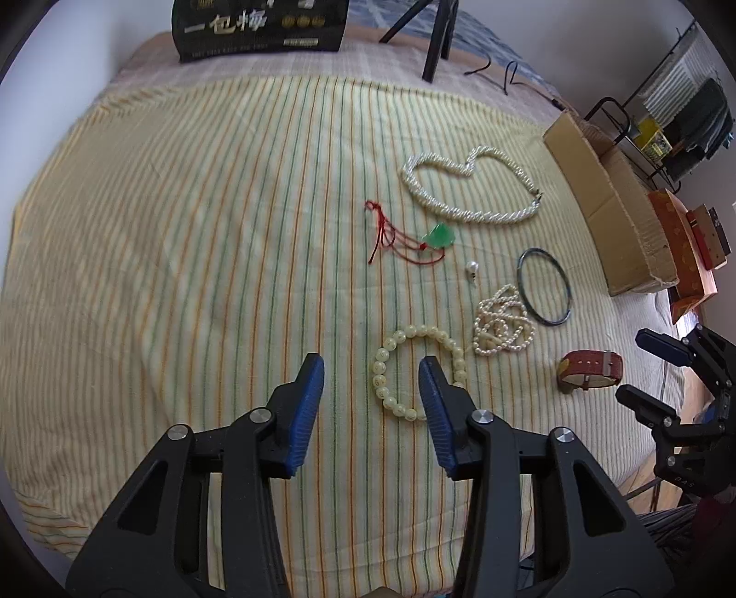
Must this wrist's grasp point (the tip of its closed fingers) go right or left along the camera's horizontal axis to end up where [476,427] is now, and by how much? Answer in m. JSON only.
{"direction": "right", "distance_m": 0.031}

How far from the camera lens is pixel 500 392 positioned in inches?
6.66

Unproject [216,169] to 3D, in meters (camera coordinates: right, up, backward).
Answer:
(-0.114, 0.090, -0.175)

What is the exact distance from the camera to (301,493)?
123mm

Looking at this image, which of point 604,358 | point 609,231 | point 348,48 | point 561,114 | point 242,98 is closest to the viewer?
point 604,358

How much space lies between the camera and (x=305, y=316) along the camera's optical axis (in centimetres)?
15.9

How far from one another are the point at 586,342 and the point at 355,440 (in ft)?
0.731

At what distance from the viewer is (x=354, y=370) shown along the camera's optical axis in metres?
0.156

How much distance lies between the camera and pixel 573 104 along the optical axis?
133.8 cm

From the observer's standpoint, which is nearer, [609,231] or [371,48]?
[609,231]

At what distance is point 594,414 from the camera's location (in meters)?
0.181

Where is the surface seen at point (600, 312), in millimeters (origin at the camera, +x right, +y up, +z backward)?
(240, -23, -221)

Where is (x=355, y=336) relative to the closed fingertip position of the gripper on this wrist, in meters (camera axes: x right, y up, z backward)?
(-0.008, 0.009, -0.031)

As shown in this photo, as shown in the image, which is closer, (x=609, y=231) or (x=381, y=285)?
(x=381, y=285)

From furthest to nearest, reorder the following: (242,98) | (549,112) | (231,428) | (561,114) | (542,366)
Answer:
(549,112)
(561,114)
(242,98)
(542,366)
(231,428)

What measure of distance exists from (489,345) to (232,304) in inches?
6.56

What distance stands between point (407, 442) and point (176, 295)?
162 mm

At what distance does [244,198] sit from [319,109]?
0.400 feet

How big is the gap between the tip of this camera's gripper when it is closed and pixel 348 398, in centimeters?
3.3

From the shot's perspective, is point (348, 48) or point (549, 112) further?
point (549, 112)

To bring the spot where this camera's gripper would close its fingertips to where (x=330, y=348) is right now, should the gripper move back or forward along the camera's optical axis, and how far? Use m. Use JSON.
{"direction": "forward", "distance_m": 0.026}

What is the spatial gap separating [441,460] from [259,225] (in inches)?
6.39

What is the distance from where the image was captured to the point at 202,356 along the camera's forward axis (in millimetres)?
135

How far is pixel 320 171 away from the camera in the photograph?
0.195 meters

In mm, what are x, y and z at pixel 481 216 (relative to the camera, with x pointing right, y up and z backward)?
(90, 59, -209)

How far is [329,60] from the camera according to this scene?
270 millimetres

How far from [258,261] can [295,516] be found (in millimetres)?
152
